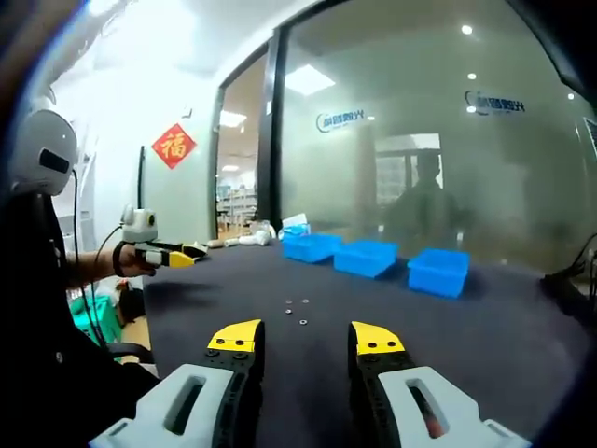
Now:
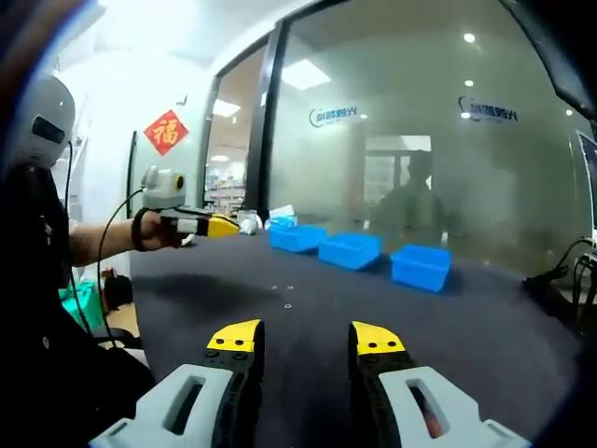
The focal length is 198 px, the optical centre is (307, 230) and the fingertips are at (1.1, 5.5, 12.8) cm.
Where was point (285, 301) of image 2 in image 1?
[300, 316]
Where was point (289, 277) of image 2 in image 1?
[304, 288]
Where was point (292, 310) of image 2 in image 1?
[307, 325]
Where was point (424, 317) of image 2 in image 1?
[443, 326]
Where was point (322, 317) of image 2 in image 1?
[335, 330]
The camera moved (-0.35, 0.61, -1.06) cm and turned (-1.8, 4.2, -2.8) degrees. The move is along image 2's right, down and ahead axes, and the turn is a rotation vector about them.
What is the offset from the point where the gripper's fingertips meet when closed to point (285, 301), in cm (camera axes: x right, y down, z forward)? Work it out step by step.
Match in image 1: (300, 316)
Lens distortion: small
Without the rotation = (300, 316) rotated by (1.8, -4.2, 2.8) degrees = (282, 308)
Disparity in y = 308 - 301 = 7 px, too small to triangulate
Depth ~ 28.1 cm
Right of the camera ~ -3.3 cm
Down from the camera ~ 10.6 cm
From the fingertips = (right, down, depth) - fingertips = (-3.3, 10.6, 28.1) - (1.1, 5.5, 12.8) = (-4.4, 5.1, 15.3) cm
Between the fingers? no
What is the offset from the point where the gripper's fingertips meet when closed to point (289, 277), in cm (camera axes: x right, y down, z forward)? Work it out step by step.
Match in image 1: (304, 288)
Lens distortion: small
Without the rotation = (304, 288) rotated by (1.8, -4.2, 2.8) degrees = (287, 281)
Disparity in y = 281 - 277 = 4 px, too small to triangulate
Depth ~ 37.4 cm
Right of the camera ~ -3.5 cm
Down from the camera ~ 9.2 cm
From the fingertips = (right, down, depth) - fingertips = (-3.5, 9.2, 37.4) - (1.1, 5.5, 12.8) = (-4.6, 3.7, 24.6) cm
Between the fingers? no
